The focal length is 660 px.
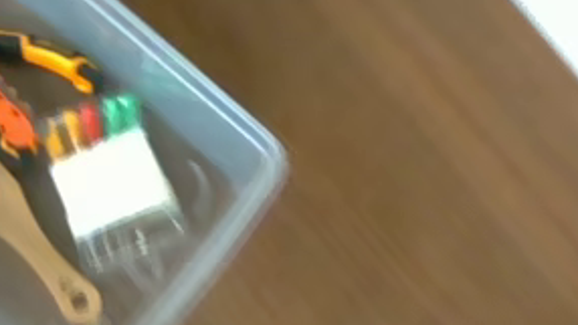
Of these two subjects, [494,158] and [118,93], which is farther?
[494,158]

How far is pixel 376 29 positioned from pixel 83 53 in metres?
0.22

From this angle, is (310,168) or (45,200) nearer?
(45,200)

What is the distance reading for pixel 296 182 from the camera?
18.76 inches

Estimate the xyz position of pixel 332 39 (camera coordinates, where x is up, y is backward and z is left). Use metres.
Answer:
(0.095, -0.508, -0.033)

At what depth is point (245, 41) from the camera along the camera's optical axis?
0.49 meters

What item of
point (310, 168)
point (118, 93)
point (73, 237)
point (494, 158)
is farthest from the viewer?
point (494, 158)

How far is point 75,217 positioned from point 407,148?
0.25m

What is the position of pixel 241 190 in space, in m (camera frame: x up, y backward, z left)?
(-0.020, -0.461, 0.034)

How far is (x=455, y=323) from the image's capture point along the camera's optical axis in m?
0.48

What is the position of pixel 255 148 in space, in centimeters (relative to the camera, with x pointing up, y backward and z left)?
(0.8, -38.1, 1.9)

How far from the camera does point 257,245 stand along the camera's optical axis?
46.0cm

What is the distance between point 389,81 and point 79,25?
0.23 m

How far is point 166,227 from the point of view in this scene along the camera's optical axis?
1.461 ft

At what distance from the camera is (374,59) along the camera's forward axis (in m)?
0.51

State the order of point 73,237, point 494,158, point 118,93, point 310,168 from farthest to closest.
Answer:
point 494,158 > point 310,168 > point 118,93 > point 73,237

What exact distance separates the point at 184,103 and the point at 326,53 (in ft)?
0.48

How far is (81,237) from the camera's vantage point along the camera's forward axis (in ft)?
1.34

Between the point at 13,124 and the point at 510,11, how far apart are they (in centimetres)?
40.2

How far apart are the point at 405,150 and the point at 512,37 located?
0.471 ft

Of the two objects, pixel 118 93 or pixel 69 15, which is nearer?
pixel 69 15

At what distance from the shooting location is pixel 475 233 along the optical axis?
504 mm

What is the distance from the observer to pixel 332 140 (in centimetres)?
49.1
